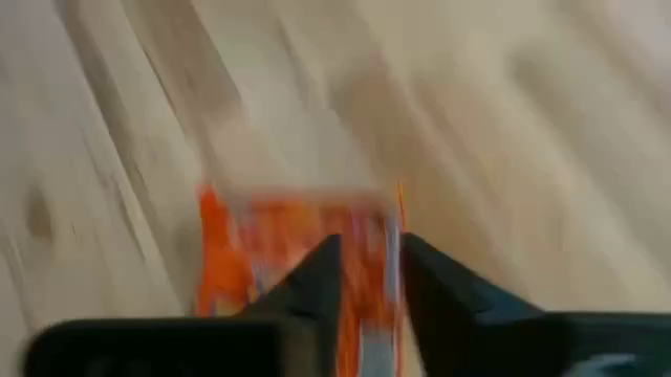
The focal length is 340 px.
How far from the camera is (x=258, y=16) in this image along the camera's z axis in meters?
0.223

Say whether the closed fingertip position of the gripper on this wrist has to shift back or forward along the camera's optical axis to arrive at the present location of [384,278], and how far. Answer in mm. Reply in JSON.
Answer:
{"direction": "forward", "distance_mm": 38}

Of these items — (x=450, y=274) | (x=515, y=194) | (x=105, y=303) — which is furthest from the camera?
(x=105, y=303)

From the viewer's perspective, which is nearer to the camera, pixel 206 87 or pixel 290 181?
pixel 290 181

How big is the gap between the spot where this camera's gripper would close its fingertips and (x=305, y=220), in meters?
0.057

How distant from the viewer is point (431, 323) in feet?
0.252

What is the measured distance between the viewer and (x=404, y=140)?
7.62 inches

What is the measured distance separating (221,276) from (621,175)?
0.672ft

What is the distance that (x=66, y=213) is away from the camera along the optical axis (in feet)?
0.708

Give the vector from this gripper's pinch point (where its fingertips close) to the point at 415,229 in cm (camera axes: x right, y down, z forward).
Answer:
(2.9, 0.4, 7.4)

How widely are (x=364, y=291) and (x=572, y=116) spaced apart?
5.78 inches

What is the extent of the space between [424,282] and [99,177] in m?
0.225

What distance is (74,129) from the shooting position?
22.7 centimetres

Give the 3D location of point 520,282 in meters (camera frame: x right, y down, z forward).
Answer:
(0.091, 0.047, 0.171)

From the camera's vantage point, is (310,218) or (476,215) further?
(476,215)

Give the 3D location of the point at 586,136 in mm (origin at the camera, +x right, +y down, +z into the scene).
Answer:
(131, -28, 180)

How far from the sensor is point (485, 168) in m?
0.184

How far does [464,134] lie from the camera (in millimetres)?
189

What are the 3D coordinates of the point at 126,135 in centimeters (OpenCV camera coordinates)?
(-14.0, -3.4, 22.0)

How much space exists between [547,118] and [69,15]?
0.329 metres

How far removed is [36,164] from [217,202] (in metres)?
0.137

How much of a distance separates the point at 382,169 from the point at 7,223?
0.803 ft

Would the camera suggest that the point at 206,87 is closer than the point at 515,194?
No

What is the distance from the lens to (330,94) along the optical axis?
20.5 centimetres

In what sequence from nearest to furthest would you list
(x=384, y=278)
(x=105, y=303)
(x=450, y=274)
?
(x=450, y=274) < (x=384, y=278) < (x=105, y=303)

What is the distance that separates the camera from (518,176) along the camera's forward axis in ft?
0.593

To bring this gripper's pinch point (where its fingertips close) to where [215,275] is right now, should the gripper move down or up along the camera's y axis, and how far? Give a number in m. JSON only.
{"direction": "down", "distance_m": 0.022}
